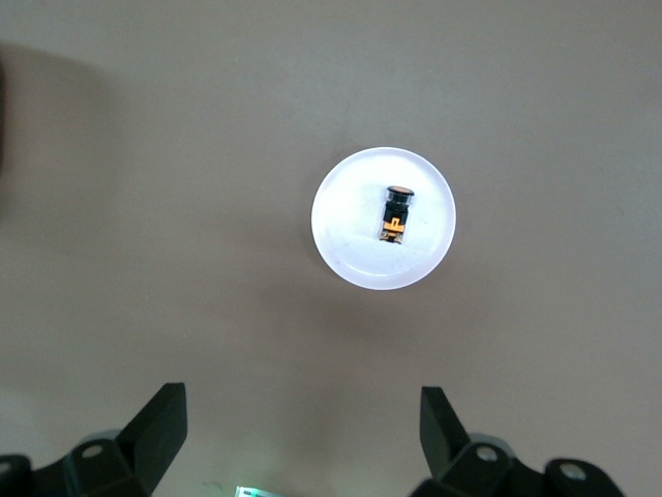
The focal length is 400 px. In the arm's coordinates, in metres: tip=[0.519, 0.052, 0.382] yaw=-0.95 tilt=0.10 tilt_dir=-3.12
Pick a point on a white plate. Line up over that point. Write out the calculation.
White plate: at (353, 243)
Going straight down, the gripper lands at: (338, 239)
Offset right in the image ≈ 0.021 m
Offset up in the image ≈ -0.007 m
Image right, in the arm's axes = (cos(yaw), sin(yaw)) = (cos(-0.95), sin(-0.95)) = (0.582, -0.813)
Image up, in the arm's axes = (-sin(yaw), cos(yaw)) = (0.813, 0.582)
Move = offset right × image right + offset up × image up = 0.021 × (0.582, -0.813) + (-0.007) × (0.813, 0.582) = (0.007, -0.021) m
Target = tip + move = (0.519, 0.052) + (0.007, -0.021) = (0.526, 0.031) m
Length of the move = √(0.007² + (-0.021)²) = 0.022 m
Lined up before moving (within 0.02 m)? 0.022 ≥ 0.02, so no
